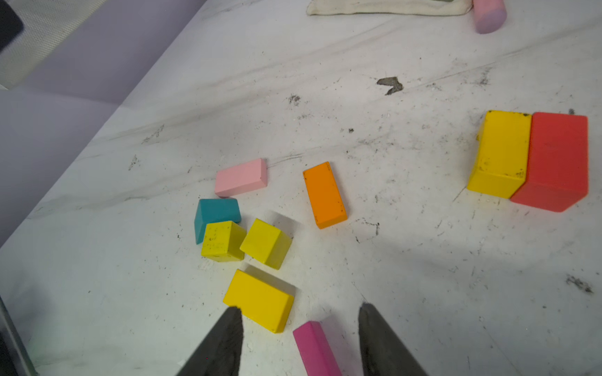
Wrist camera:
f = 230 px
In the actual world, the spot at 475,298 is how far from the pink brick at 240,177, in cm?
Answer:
23.0cm.
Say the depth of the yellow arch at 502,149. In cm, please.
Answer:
17.6cm.
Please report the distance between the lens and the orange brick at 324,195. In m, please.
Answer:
0.224m.
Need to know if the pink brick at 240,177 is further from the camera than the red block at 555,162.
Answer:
Yes.
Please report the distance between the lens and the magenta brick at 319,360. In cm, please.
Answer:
15.9cm.
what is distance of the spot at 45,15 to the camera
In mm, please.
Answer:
303mm.
